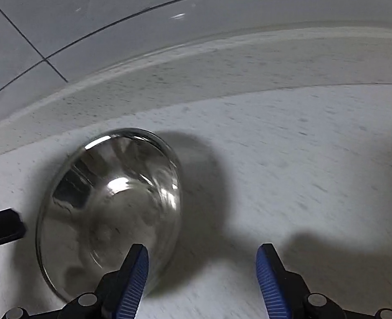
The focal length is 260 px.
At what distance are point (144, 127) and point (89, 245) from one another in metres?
0.12

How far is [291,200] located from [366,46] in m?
0.14

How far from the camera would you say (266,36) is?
0.18m

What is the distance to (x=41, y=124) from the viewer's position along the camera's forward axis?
29.3cm

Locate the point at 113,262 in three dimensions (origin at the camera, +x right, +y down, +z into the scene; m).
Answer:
(-0.058, 0.071, 0.164)

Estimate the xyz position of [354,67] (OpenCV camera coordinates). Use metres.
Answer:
(0.133, -0.081, 0.179)

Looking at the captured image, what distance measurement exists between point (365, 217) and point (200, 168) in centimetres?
12.3

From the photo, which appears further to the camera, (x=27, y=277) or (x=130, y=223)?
(x=27, y=277)

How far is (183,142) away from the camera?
0.704 feet

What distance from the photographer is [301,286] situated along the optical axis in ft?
0.27

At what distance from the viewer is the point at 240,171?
0.18 metres

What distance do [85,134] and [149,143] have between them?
14.1cm

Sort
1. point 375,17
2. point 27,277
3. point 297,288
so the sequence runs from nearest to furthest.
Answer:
point 297,288, point 375,17, point 27,277

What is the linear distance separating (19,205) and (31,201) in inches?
1.14

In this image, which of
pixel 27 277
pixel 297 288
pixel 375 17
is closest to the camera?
pixel 297 288

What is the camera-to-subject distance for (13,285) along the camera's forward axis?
0.21 meters

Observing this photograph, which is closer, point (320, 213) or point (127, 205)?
point (320, 213)

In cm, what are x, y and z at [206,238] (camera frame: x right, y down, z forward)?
(0.7, 5.2, 16.6)

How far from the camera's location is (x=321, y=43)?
0.561ft

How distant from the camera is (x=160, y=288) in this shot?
0.16m

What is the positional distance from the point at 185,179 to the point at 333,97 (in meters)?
0.14

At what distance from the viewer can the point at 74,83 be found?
251 mm

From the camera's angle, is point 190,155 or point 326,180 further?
point 190,155
